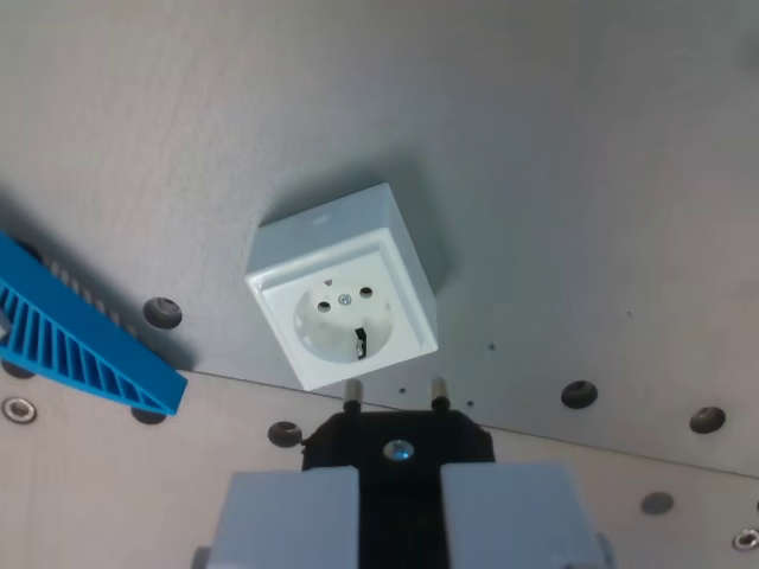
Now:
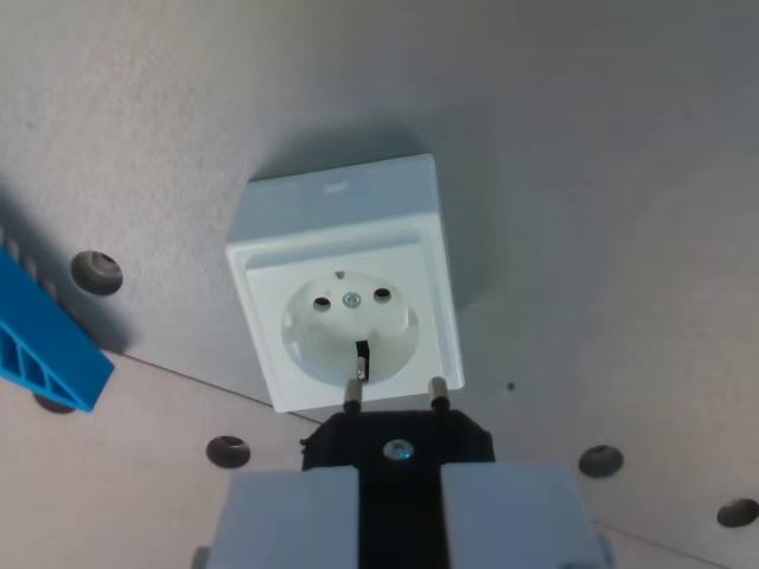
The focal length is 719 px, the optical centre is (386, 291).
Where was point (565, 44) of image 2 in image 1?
[464, 86]
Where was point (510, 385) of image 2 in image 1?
[491, 346]
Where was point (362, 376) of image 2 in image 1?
[361, 353]
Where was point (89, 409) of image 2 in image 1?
[174, 413]
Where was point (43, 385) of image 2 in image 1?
[138, 400]
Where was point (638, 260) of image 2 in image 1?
[563, 231]
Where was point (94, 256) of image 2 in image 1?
[159, 301]
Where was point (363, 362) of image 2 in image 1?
[361, 343]
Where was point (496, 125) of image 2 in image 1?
[429, 152]
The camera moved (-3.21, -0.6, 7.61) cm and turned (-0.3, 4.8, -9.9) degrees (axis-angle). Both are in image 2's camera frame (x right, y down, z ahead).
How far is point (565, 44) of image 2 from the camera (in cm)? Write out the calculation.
Match in image 1: (464, 86)
Lens distortion: small
Corrected for the turn = (464, 86) rotated by (0.3, -4.8, 9.9) degrees = (438, 95)
Parallax in x = 438 − 565 = -127 px
Pixels from centre = 438 − 386 = 52 px
Depth = (focal length × move right − pixels from centre × move ahead) / parallax = (719 × (-3.21) − 52 × 7.61) / (-127) = (-2307.99 − 395.72) / (-127) = -2703.71 / (-127) = 21.3 cm
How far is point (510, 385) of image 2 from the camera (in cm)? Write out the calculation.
Match in image 1: (491, 346)
Lens distortion: small
Corrected for the turn = (491, 346) rotated by (0.3, -4.8, 9.9) degrees = (420, 354)
Parallax in x = 420 − 510 = -90 px
Pixels from centre = 420 − 386 = 34 px
Depth = (focal length × move right − pixels from centre × move ahead) / parallax = (719 × (-3.21) − 34 × 7.61) / (-90) = (-2307.99 − 258.74) / (-90) = -2566.73 / (-90) = 28.5 cm
